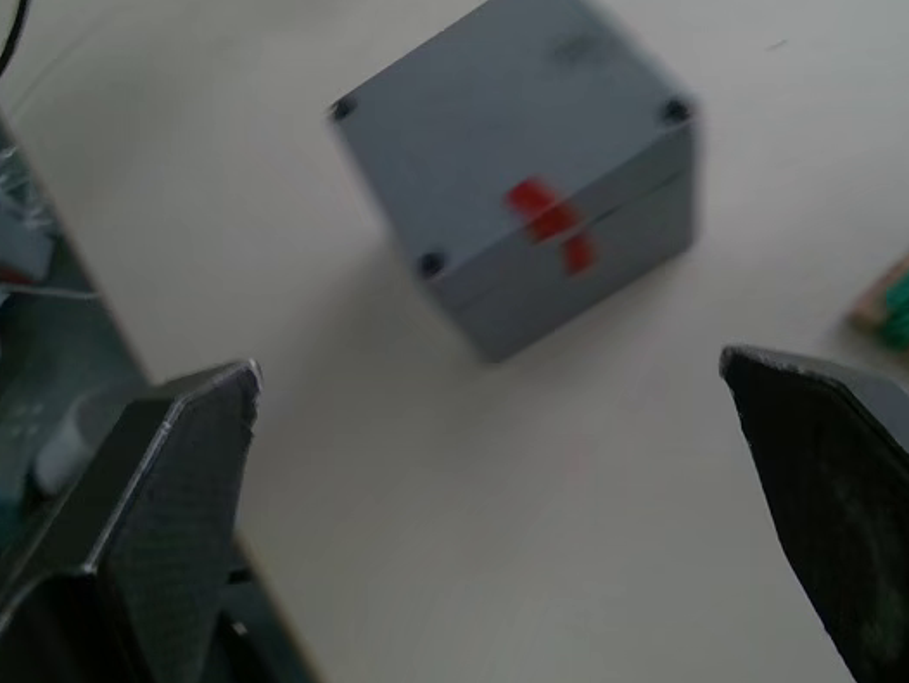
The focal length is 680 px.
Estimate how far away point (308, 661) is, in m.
0.194
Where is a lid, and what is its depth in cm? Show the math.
Position in the image: (503, 94)
Endpoints: (379, 200), (625, 36)
Apparent span = √((625 - 379)² + (200 - 36)²) = 296 px
Physical span ≈ 7.4 cm
Distance = focal length · physical span / apparent span = 680 · 7.4 / 296 = 17.0 cm
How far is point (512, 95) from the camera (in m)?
0.171
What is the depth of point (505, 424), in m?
0.198
